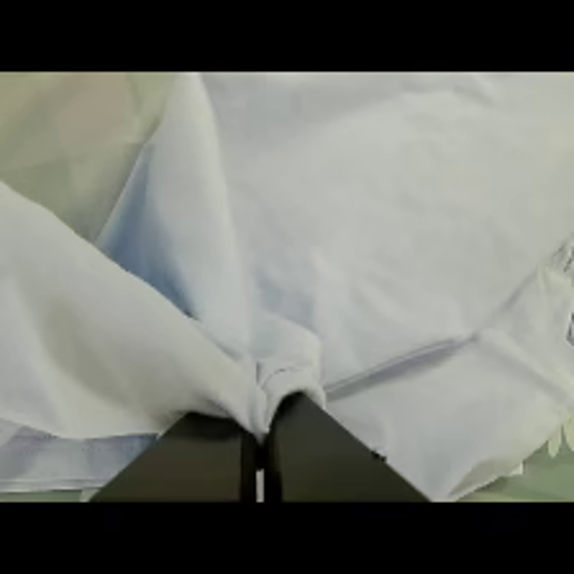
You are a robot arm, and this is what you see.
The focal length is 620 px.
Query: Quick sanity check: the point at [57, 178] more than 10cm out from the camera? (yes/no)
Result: yes
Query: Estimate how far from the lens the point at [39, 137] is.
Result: 27.9cm
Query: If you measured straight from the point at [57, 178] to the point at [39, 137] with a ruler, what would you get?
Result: 2.0cm
